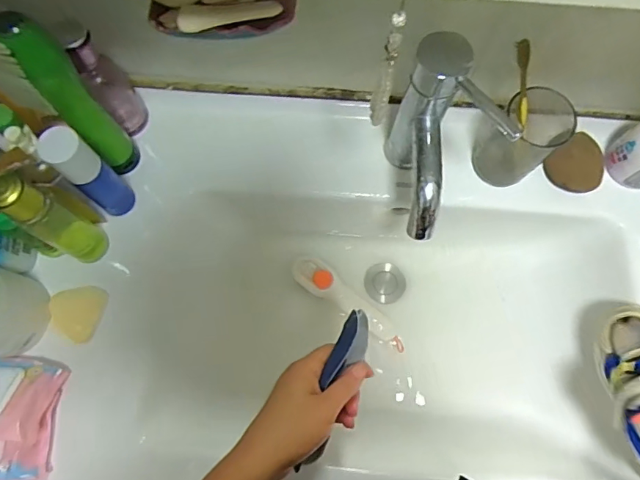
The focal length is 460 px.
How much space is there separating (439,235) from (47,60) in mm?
504

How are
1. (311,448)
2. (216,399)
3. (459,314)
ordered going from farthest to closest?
(459,314)
(216,399)
(311,448)

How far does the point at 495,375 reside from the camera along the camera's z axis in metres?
0.601

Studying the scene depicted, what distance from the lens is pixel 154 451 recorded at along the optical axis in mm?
485

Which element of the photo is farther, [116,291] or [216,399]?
[216,399]

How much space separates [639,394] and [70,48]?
0.630 m

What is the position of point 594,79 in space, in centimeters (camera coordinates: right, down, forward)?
(32.9, -19.3, 55.7)

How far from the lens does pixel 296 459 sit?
0.366 metres

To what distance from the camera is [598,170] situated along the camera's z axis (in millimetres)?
549

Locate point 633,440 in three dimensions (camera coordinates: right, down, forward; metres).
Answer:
(0.296, 0.190, 0.440)

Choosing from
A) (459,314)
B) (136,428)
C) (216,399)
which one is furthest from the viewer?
(459,314)

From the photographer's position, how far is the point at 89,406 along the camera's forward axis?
0.477 m

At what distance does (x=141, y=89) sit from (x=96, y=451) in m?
0.418

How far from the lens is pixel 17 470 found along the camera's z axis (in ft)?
1.428

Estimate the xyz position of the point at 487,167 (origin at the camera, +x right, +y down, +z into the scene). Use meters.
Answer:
(0.200, -0.086, 0.551)

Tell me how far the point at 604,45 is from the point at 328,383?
1.582 ft

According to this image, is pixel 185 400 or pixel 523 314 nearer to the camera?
pixel 185 400

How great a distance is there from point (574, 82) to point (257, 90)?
0.384 m

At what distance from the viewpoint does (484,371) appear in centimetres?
60.5

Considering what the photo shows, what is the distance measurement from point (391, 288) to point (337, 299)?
8.9 cm

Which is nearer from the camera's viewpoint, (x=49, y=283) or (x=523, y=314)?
(x=49, y=283)

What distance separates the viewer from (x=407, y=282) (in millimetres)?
650

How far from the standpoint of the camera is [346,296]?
0.614m
